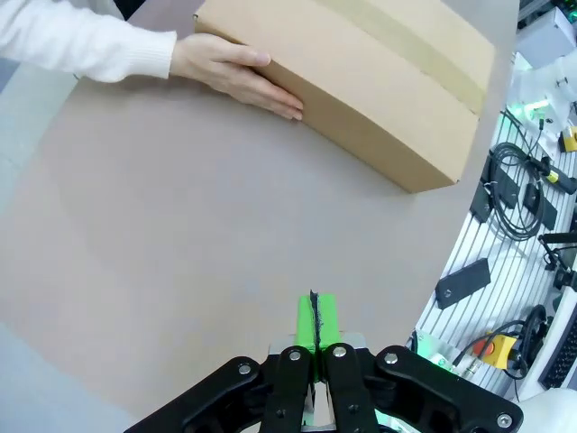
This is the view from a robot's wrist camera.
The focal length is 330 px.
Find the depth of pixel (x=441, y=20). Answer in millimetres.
Roughly 353 millimetres.

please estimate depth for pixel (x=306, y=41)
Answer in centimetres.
Roughly 31.8 centimetres.

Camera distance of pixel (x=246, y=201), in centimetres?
Roughly 40.4 centimetres.

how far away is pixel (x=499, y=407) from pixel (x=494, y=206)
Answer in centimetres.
Roughly 69.1 centimetres.

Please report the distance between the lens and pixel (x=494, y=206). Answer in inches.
Roughly 24.5 inches.

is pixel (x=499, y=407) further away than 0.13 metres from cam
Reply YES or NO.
NO.

